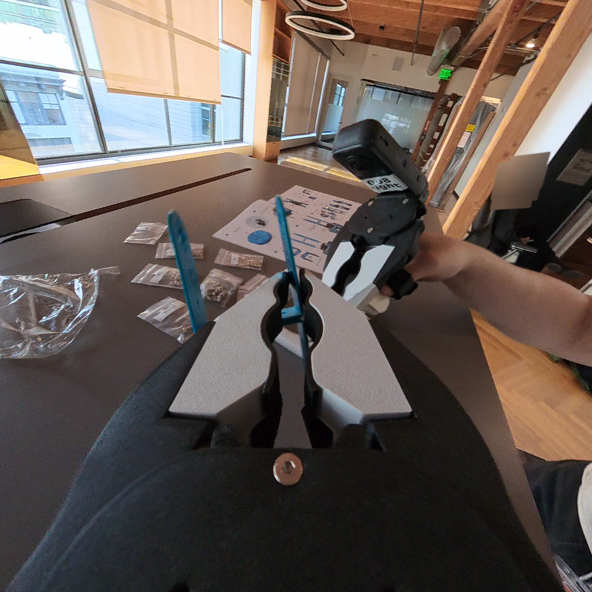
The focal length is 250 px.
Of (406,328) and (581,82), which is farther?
(581,82)

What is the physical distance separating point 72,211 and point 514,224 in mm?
3262

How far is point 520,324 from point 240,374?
15.27 inches

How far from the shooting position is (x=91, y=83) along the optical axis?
2.906 metres

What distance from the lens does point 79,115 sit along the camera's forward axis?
9.627ft

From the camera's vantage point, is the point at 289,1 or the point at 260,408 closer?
the point at 260,408

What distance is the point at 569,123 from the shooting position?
353.5 centimetres

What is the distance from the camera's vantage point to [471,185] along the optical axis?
228.4cm

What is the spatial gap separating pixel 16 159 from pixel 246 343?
129.34 inches

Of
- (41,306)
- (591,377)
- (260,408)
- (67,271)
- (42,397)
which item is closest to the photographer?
(260,408)

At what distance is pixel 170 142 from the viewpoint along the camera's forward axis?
4206 mm

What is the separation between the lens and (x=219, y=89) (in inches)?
177.26

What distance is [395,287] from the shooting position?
0.241 meters

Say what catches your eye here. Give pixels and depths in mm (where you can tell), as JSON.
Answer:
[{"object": "crumpled clear plastic wrapper", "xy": [42, 314]}, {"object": "printed instruction sheet", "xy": [292, 224]}, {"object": "blue anodised U-shaped metal bracket", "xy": [289, 256], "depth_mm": 124}]

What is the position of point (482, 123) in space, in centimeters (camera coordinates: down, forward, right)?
(-323.3, 466.3, 349.4)

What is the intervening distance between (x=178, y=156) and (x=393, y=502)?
16.656 feet

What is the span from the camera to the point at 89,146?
3.147 metres

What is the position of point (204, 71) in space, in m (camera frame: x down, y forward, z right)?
(-3.669, 4.063, -1.495)
